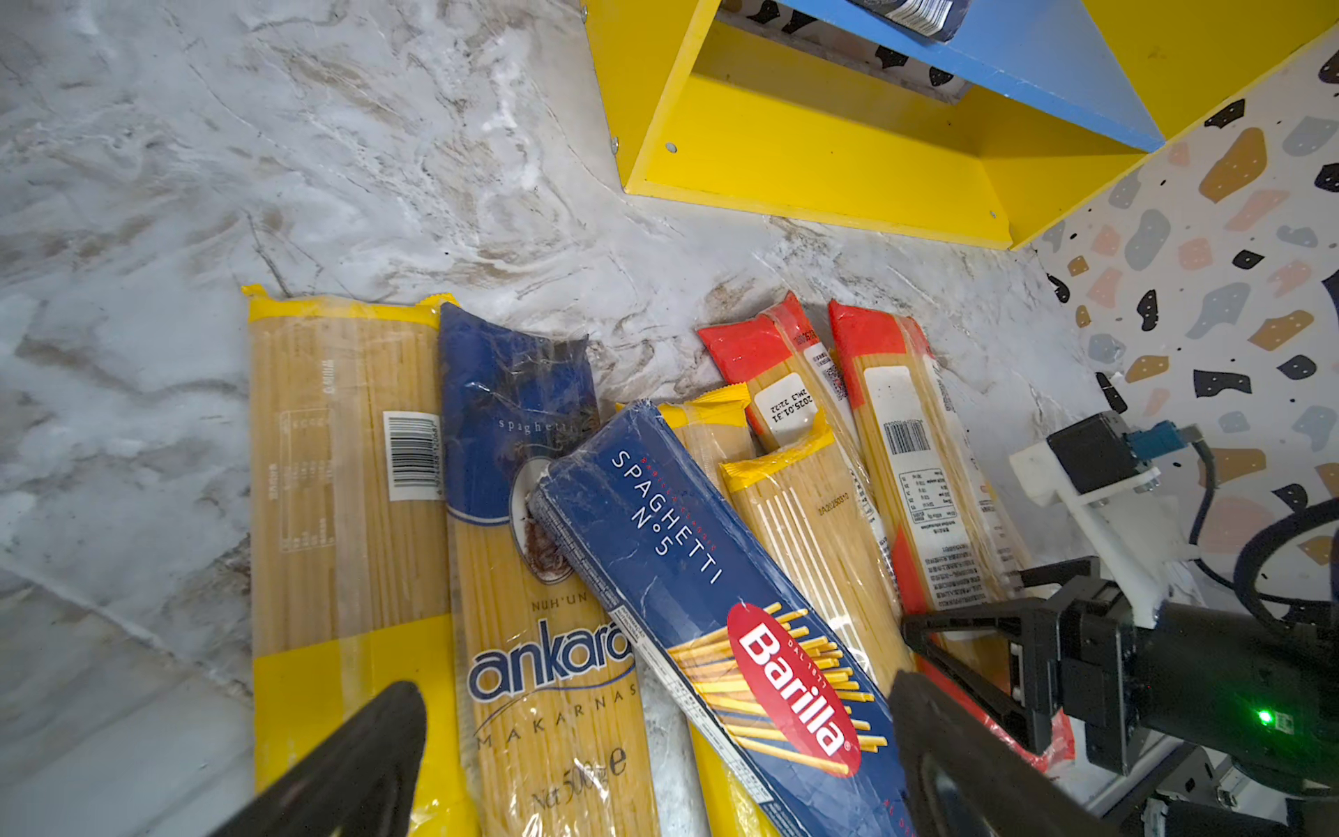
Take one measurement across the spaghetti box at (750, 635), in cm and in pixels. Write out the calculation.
True size ~ 7.6 cm
Edge pixels: (673, 697), (801, 595)
Size in the image = sqrt((801 - 673)**2 + (697 - 595)**2) = 164 px
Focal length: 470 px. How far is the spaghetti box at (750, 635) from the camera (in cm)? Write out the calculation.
Depth = focal length * true size / size in the image = 470 * 7.6 / 164 = 21.8 cm
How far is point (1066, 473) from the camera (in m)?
0.237
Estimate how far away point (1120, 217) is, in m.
0.574
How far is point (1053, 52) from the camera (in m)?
0.377
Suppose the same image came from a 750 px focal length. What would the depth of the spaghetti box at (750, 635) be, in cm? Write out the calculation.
Depth = focal length * true size / size in the image = 750 * 7.6 / 164 = 34.8 cm
